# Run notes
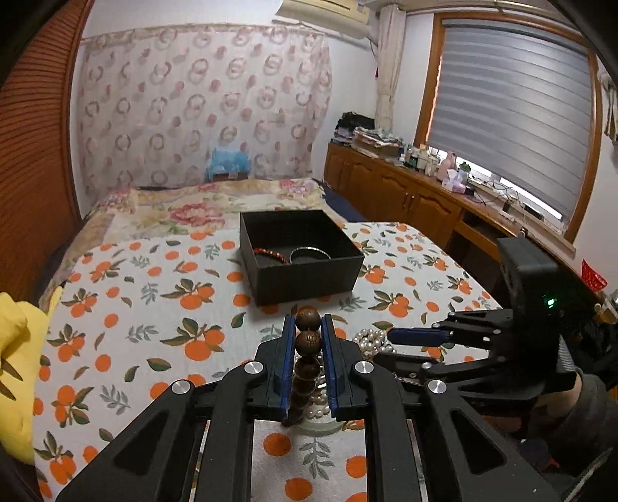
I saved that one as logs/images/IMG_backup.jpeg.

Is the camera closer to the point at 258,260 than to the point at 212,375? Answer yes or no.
No
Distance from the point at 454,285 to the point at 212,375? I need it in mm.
389 mm
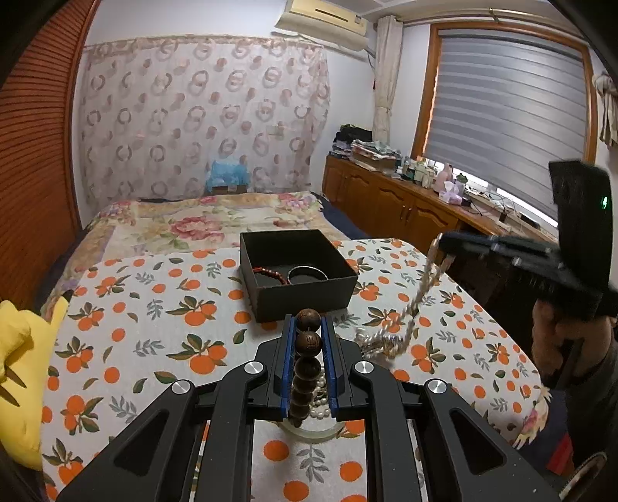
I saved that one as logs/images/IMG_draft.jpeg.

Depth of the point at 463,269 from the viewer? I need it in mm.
1453 mm
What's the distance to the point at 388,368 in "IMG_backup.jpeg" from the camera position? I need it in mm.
182 mm
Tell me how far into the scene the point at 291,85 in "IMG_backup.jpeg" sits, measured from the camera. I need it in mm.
1686 mm
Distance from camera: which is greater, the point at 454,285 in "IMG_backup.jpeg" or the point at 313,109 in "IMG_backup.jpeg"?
The point at 313,109 in "IMG_backup.jpeg"
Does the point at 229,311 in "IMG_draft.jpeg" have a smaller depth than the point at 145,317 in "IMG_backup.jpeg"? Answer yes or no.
No
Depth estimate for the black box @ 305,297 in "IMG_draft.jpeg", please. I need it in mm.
278 mm
